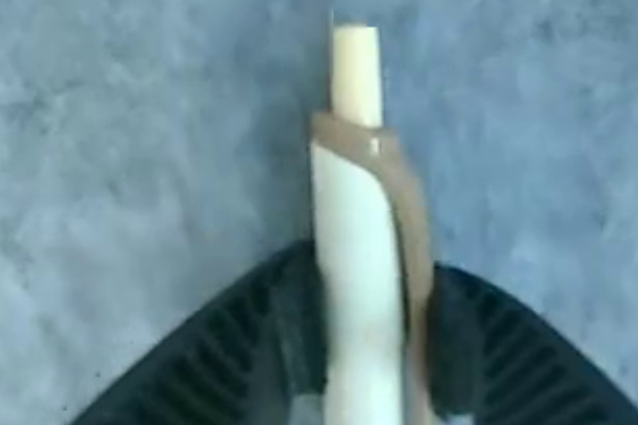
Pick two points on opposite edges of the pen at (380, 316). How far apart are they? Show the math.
Physical size ≈ 1.2 cm
Endpoints: (325, 319), (425, 314)
Apparent size = √((425 - 325)² + (319 - 314)²) = 100 px
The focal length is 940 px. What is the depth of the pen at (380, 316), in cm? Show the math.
Depth = focal length × physical size / apparent size = 940 × 1.2 / 100 = 11.3 cm
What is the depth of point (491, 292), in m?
0.111
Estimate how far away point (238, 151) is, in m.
0.109
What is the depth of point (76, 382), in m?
0.115
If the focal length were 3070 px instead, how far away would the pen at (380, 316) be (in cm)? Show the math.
Depth = focal length × physical size / apparent size = 3070 × 1.2 / 100 = 36.8 cm
